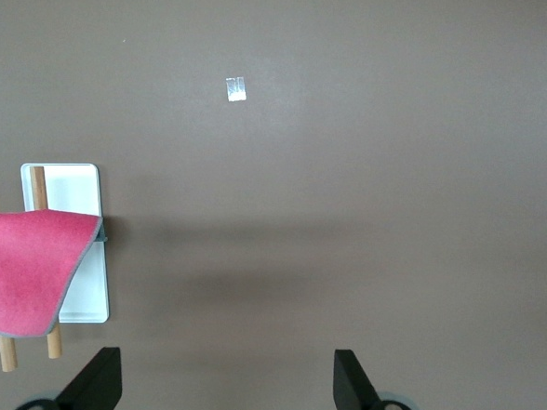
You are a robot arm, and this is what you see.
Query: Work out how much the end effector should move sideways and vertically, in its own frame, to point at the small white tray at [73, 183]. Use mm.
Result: Left 250 mm, up 83 mm
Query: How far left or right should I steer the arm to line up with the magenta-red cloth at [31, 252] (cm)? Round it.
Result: Left 25 cm
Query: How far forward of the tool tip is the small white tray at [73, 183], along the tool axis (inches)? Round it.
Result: 14 in
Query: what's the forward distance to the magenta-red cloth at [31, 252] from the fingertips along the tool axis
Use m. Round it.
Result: 0.25 m
